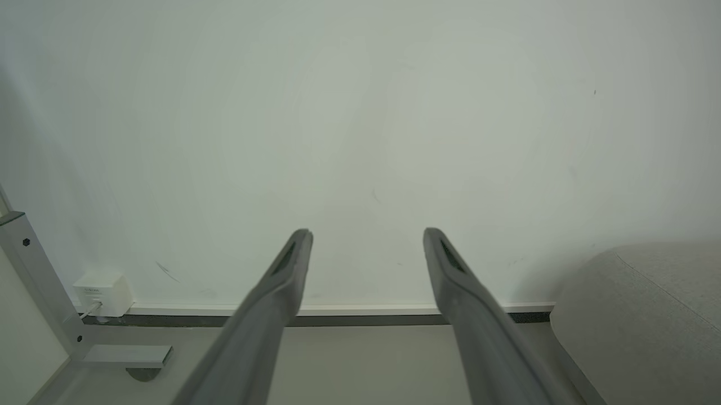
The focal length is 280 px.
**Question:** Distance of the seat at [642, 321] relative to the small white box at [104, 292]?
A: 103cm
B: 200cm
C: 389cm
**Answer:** A

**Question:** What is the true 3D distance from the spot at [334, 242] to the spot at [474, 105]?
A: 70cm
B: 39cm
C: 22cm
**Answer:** B

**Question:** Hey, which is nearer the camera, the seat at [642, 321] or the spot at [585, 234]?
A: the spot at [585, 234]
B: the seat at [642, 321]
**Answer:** B

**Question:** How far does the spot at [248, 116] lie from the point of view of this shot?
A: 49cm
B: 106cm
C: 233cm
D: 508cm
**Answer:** A

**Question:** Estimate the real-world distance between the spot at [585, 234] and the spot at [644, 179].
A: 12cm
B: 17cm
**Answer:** B

